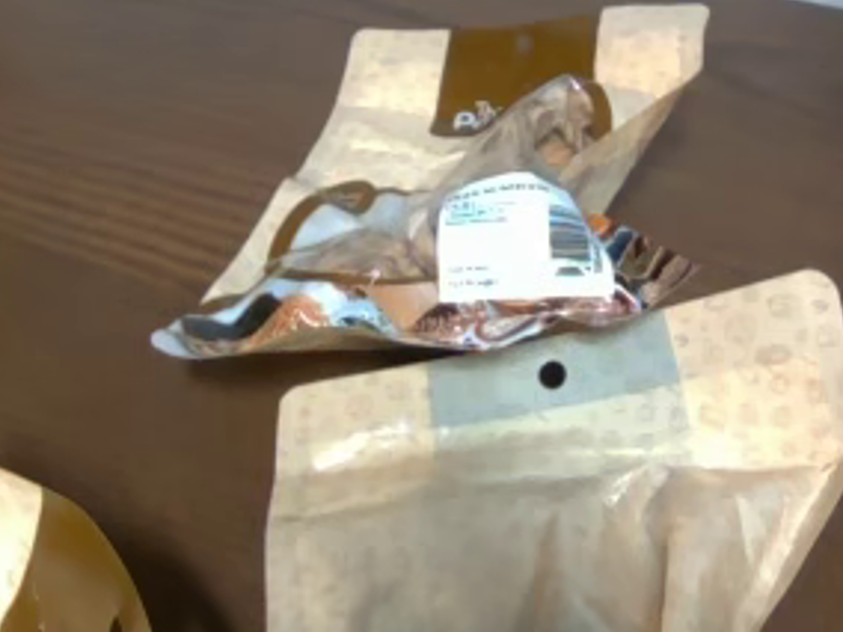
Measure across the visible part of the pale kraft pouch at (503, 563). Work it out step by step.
Real span: about 12.4 cm
Opposite edges: (268, 563), (799, 563)
Span in pixels = 799 - 268 = 531 px
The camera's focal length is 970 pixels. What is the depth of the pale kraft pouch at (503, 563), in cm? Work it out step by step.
Distance from the camera = focal length * real span / span in pixels = 970 * 12.4 / 531 = 22.7 cm
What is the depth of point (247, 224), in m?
0.353
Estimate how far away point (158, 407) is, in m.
0.285
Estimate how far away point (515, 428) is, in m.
0.260
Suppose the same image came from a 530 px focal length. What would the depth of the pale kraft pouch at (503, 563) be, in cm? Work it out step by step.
Distance from the camera = focal length * real span / span in pixels = 530 * 12.4 / 531 = 12.4 cm
